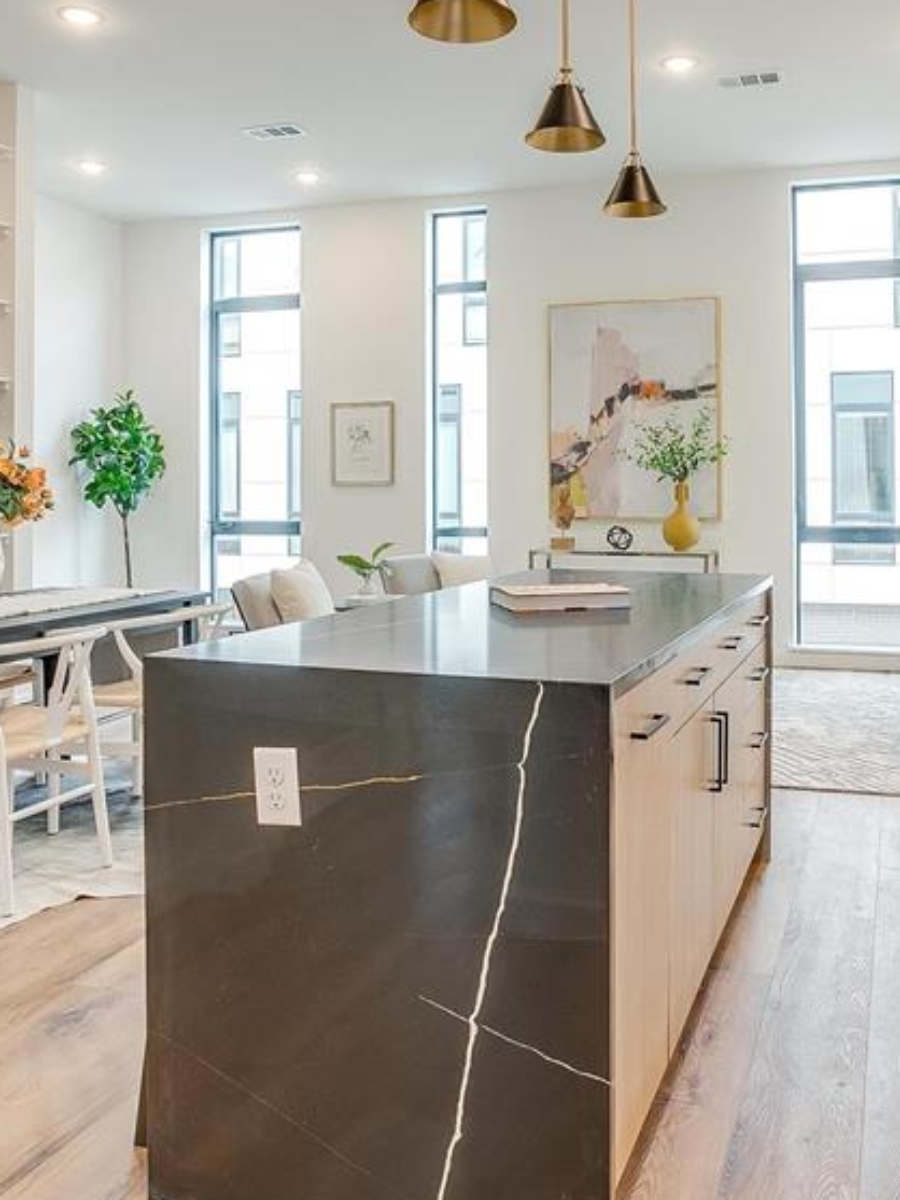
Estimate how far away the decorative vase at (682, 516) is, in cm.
537.5
